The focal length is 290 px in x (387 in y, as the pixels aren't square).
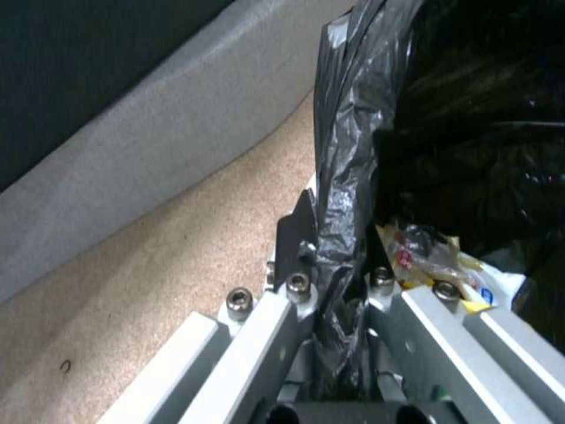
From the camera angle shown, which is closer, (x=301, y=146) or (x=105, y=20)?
(x=105, y=20)

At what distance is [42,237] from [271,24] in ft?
1.371

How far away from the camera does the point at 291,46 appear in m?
0.463

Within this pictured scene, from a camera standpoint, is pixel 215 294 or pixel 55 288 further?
pixel 55 288

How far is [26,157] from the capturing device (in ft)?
1.045

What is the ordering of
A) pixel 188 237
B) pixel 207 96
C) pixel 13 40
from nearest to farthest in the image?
pixel 13 40, pixel 207 96, pixel 188 237

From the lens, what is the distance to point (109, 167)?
0.408 metres

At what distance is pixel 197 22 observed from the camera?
1.225ft

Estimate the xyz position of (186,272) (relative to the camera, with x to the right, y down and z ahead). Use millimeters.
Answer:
(-153, 68, 468)

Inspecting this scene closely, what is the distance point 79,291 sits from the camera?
0.489 m

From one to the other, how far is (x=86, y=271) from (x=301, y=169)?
1.299 feet

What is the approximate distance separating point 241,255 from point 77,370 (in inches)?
10.94

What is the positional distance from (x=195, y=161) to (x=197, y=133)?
47 millimetres

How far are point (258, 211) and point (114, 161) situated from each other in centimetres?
21.9

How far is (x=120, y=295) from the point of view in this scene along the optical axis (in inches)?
18.61

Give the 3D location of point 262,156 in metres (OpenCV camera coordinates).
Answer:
(-0.035, -0.083, 0.534)

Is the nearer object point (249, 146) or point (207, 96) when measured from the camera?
point (207, 96)

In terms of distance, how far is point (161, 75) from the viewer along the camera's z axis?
1.202 ft

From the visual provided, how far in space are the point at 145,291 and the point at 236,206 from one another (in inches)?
7.05

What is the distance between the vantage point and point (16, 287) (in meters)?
0.487

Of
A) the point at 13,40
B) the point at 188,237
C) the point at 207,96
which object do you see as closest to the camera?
the point at 13,40

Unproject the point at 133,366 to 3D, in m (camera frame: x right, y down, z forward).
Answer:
(-0.217, 0.165, 0.423)

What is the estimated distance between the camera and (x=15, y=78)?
0.276m
